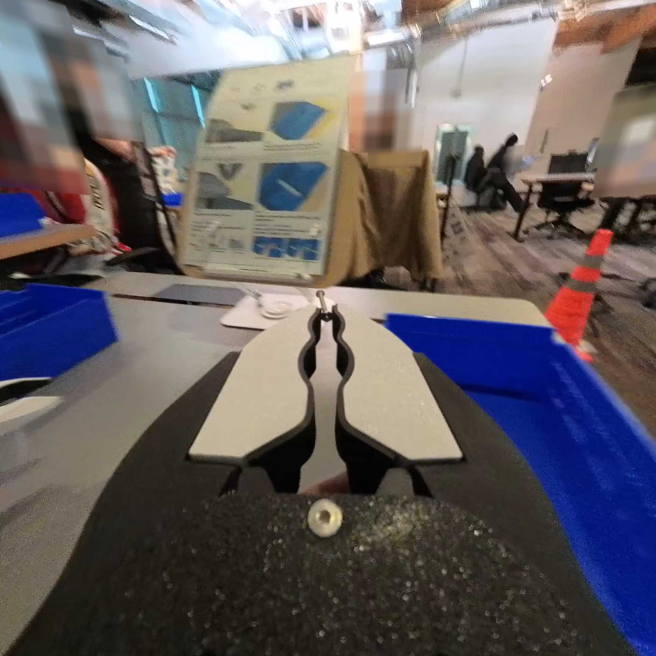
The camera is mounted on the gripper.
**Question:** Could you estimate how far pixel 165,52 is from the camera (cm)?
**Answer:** 438

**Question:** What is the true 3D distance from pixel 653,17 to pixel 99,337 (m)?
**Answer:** 7.72

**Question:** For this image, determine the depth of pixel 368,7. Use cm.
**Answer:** 346

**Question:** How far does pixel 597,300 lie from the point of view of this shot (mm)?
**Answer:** 2123

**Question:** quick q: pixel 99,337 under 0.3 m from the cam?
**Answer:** No.

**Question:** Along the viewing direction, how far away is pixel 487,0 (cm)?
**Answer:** 356

